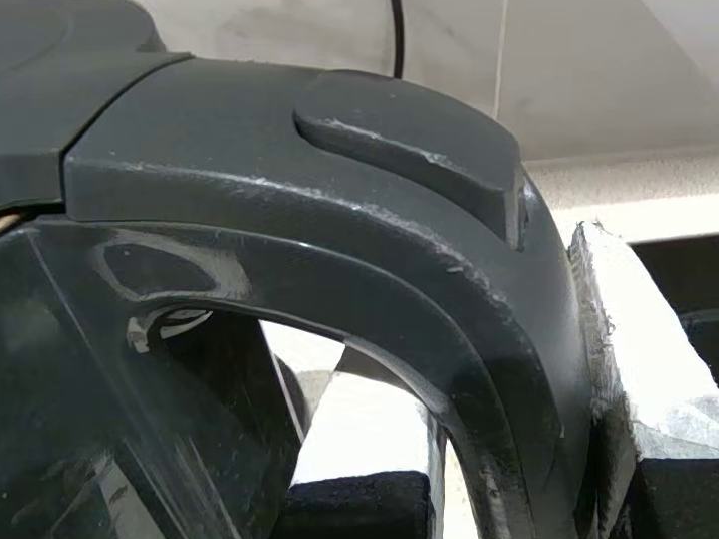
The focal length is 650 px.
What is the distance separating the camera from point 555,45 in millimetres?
470

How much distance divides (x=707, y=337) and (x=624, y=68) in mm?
215

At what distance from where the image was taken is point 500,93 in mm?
493

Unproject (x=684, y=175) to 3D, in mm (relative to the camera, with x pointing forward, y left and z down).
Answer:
(554, -290, -85)

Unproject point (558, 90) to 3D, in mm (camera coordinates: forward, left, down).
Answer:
(495, -155, -139)

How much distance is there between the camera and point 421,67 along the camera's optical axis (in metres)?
0.47

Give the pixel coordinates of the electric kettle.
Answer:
(103, 247)

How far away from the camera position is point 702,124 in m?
0.53

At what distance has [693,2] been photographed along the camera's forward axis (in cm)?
45.4

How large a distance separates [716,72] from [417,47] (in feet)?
0.81

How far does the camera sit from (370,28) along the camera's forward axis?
0.45 m

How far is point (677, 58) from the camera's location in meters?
0.48

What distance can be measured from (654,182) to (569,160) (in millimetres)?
85

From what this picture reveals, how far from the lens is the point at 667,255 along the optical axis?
1.694 feet
